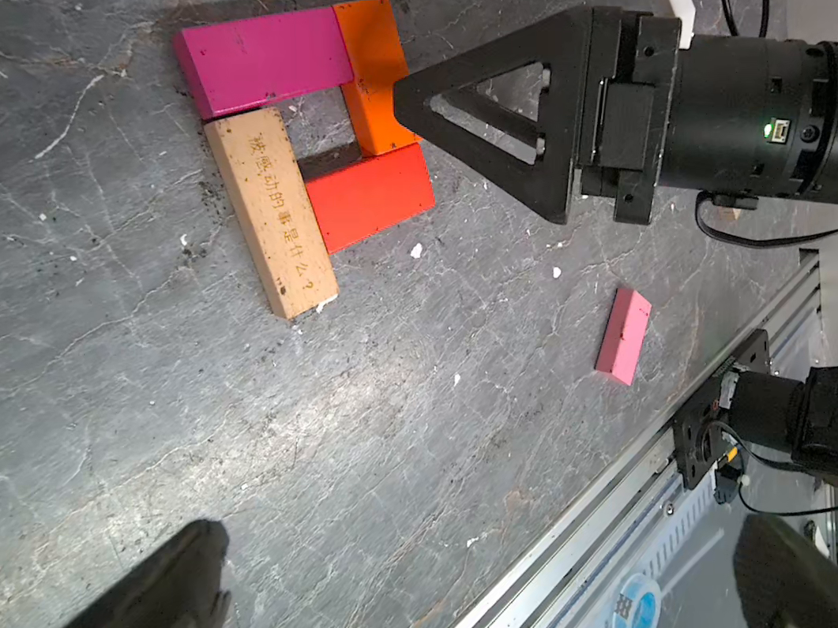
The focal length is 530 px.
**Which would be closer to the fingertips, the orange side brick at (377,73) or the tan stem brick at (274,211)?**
The hand is nearer to either the orange side brick at (377,73) or the tan stem brick at (274,211), and that one is the tan stem brick.

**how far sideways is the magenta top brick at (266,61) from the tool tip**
Taken left-right from the claw, the magenta top brick at (266,61) is located 0.082m to the left.

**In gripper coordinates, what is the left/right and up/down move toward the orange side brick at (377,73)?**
The alignment correction needed for the orange side brick at (377,73) in the gripper's own frame is 0.046m to the left and 0.050m up.

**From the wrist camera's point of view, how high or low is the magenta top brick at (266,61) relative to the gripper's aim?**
The up/down move of the end effector in its own frame that lines it up with the magenta top brick at (266,61) is 0.059m up.

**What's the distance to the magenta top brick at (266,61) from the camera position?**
Measured from the camera, the magenta top brick at (266,61) is 0.200m away.

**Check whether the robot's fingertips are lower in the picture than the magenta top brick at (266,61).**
Yes.

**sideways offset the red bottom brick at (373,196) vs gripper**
The lateral move that lines the hand up with the red bottom brick at (373,196) is 0.048m to the left.

